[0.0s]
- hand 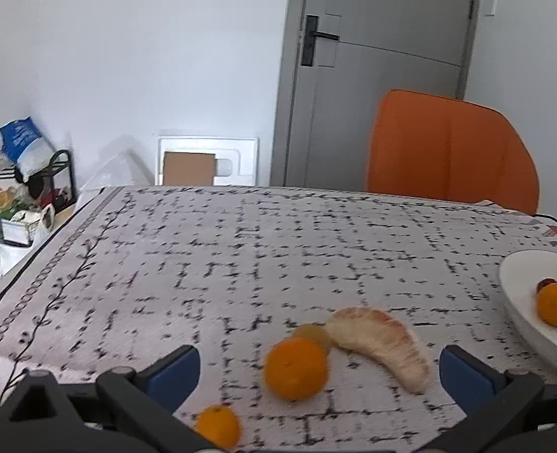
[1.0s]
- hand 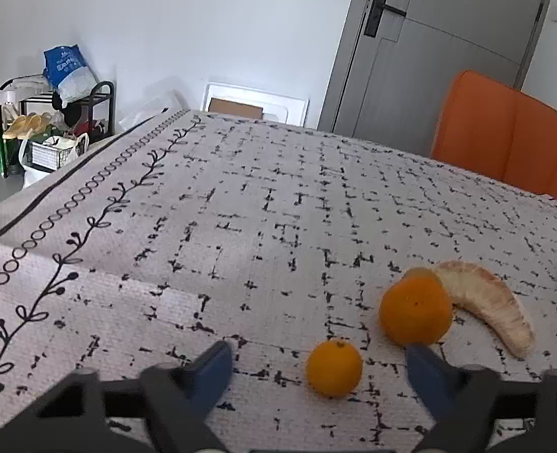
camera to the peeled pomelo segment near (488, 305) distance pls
8.4 inches
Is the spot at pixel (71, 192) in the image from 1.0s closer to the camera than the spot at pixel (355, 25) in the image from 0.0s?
yes
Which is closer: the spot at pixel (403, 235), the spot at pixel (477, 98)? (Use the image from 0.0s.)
the spot at pixel (403, 235)
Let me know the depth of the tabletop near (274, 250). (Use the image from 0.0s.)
14.9 inches
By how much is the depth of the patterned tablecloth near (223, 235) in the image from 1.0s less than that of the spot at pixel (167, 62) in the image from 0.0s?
51.1 inches
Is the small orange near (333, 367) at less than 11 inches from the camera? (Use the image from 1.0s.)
yes
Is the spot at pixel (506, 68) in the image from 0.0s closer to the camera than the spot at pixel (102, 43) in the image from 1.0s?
yes
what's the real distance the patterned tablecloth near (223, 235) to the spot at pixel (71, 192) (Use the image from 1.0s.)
5.1 inches
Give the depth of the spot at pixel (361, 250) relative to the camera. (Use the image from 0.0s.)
15.3 inches
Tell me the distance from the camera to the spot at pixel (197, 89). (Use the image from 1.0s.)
64.8 inches
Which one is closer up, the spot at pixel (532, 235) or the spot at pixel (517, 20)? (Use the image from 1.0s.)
the spot at pixel (532, 235)
